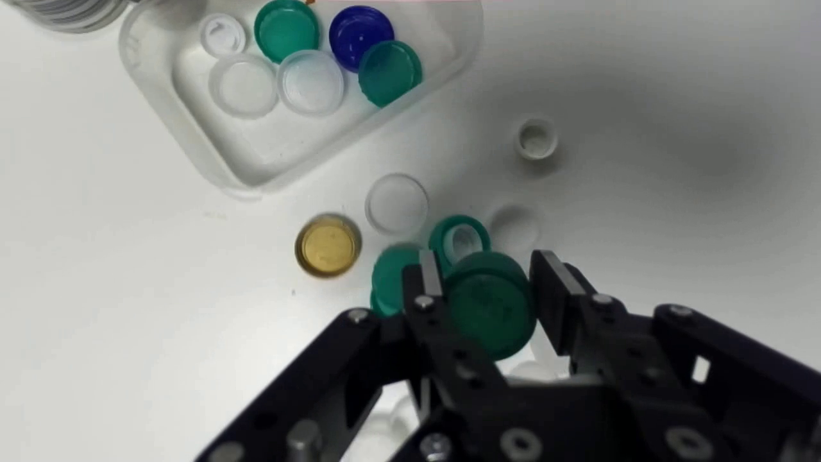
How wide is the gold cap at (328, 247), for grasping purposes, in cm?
~4.2 cm
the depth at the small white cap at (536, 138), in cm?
~30.0 cm
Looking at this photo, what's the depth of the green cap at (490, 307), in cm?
~15.6 cm
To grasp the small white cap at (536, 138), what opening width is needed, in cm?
~2.8 cm
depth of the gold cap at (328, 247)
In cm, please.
~28.3 cm
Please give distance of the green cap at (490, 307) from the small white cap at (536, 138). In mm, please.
~179 mm
